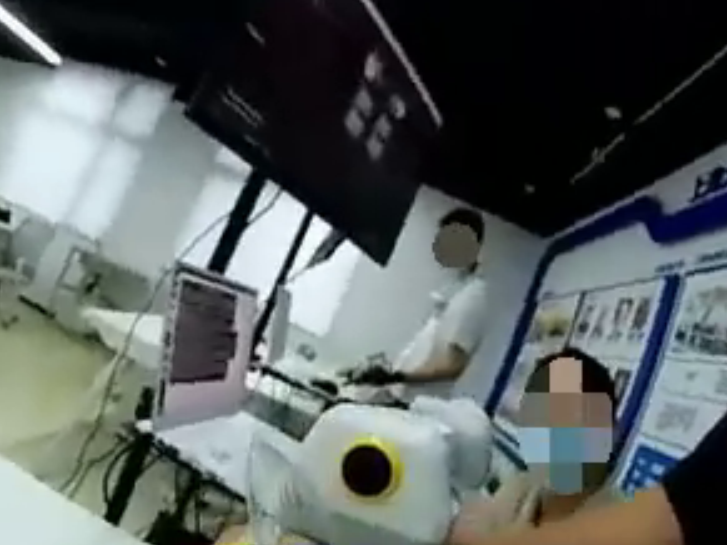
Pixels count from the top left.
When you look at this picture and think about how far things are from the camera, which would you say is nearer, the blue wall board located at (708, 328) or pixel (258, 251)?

The blue wall board located at (708, 328)

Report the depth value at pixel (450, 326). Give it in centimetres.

215.7 cm

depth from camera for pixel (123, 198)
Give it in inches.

188.8 in

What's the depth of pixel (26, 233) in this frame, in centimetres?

416.4 cm

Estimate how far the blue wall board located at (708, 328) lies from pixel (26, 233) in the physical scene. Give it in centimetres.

511.8 cm

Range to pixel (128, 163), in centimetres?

486.1 cm

